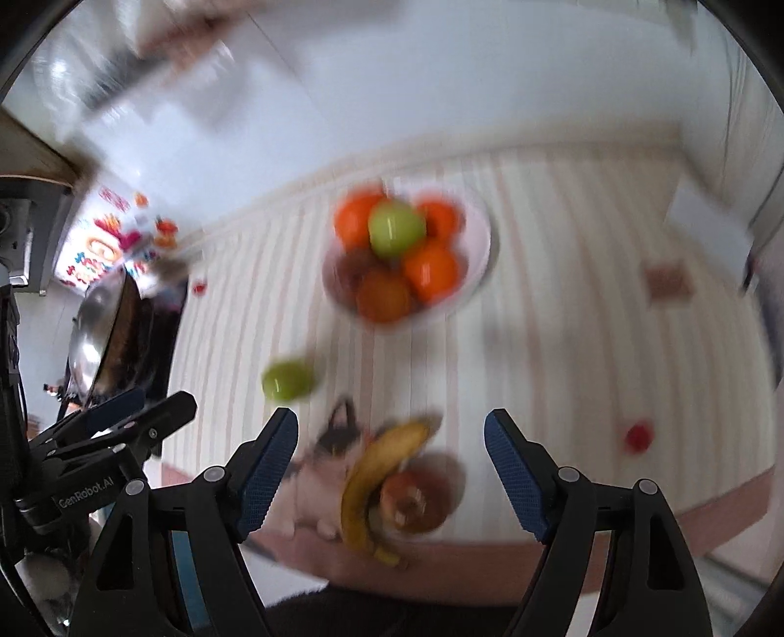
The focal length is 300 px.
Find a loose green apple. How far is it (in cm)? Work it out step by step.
Position in the image: (288, 381)
Edges: (283, 358), (295, 401)
Apparent size = sqrt((295 - 283)^2 + (401 - 358)^2) = 45 px
Actual size: about 5.1 cm
Depth = focal length * actual size / apparent size = 300 * 5.1 / 45 = 34.0 cm
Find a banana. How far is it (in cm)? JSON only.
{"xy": [377, 480], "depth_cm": 27.6}
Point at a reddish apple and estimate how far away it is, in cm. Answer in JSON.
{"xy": [414, 499], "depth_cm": 23.2}
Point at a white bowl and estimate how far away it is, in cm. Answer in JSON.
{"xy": [477, 235], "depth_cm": 32.5}
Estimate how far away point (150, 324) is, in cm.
49.9
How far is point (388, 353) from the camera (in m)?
0.343
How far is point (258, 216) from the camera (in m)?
0.508
